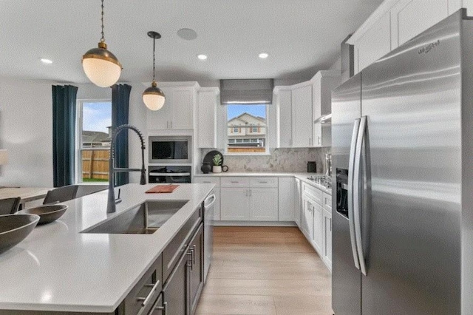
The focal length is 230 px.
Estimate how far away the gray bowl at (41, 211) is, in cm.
130.0
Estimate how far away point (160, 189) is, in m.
2.426
